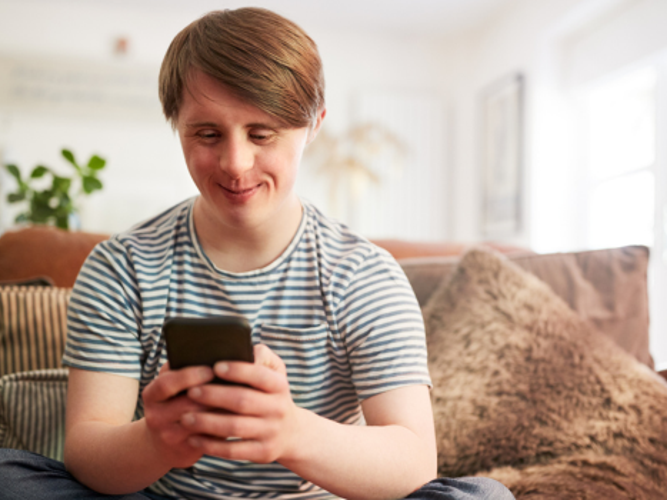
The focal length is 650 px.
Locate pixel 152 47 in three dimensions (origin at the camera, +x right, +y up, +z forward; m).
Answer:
(-1.26, 1.41, 4.68)

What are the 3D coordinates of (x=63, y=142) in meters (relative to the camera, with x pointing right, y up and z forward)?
(-1.78, 0.72, 4.52)

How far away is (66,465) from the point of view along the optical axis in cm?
79

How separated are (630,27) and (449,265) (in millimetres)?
2679

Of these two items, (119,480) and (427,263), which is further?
(427,263)

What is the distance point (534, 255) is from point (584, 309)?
15 centimetres

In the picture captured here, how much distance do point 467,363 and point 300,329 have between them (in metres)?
0.40

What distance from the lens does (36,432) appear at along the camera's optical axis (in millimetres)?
1128

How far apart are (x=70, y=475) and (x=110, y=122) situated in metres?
4.15

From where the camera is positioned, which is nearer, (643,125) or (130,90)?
(643,125)

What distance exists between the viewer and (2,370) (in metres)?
1.24

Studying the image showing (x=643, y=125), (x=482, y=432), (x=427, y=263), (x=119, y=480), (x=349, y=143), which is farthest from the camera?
(x=349, y=143)

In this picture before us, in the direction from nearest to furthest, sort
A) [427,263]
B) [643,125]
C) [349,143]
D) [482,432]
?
[482,432], [427,263], [643,125], [349,143]

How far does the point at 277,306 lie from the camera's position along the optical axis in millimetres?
870

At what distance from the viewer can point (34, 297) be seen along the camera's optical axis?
126 cm

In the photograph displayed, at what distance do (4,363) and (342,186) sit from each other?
3697 millimetres

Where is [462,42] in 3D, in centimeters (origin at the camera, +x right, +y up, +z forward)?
(101, 163, 505)

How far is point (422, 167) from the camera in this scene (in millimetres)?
5088

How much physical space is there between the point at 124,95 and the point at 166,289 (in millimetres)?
4087

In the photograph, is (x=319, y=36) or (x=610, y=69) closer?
(x=610, y=69)

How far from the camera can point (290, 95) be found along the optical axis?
0.75m

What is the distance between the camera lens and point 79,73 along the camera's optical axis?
4.54 m

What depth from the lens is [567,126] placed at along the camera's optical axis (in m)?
4.07
